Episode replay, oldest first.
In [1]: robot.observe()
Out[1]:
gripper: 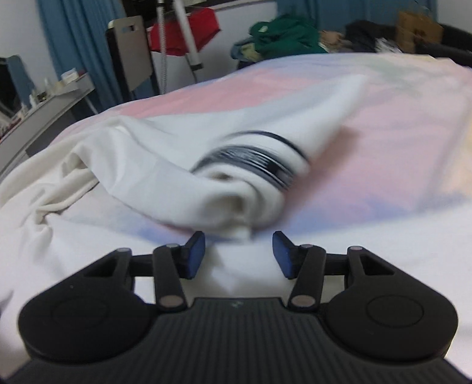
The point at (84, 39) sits 132 cm from the camera.
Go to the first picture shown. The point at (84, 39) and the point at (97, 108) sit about 72 cm from each other.
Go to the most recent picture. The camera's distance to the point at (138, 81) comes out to 104 cm.
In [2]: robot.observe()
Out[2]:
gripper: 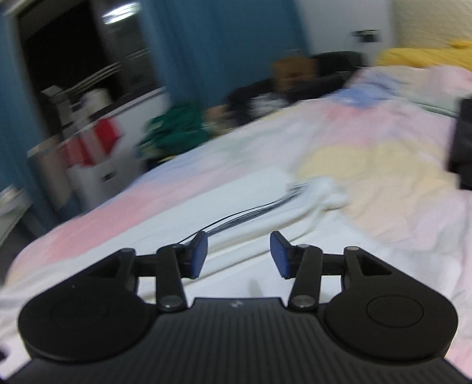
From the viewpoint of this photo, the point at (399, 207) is 28 cm away.
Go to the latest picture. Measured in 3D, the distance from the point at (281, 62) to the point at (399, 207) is 158 cm.
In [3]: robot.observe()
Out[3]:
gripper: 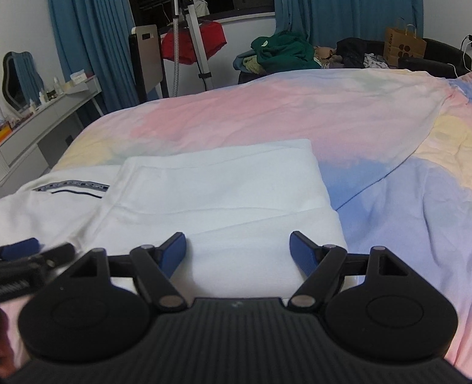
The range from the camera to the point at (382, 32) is 119 cm.
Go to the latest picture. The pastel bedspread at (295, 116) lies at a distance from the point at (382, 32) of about 173 cm.
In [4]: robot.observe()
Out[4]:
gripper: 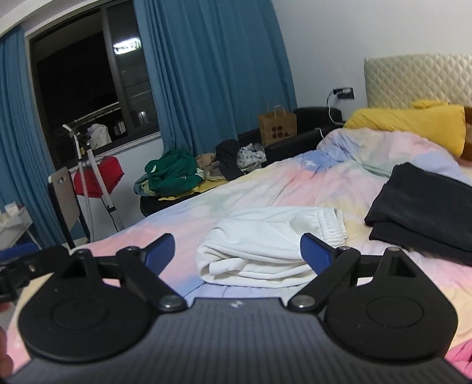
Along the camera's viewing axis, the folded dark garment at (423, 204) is 42 cm out.
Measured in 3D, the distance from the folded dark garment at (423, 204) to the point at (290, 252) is 37 cm.
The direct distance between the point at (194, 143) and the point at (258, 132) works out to 61 cm.
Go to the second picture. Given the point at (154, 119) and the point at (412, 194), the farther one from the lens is the point at (154, 119).
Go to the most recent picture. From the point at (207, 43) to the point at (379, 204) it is 186 cm.
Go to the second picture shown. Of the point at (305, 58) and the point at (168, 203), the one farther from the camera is the point at (305, 58).
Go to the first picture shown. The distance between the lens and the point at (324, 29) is 119 cm.
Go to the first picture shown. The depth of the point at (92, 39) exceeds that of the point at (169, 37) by 30 cm.
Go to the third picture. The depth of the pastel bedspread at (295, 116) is 44 cm.
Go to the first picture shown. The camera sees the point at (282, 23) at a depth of 105 cm.
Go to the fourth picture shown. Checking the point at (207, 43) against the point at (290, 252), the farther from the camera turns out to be the point at (207, 43).
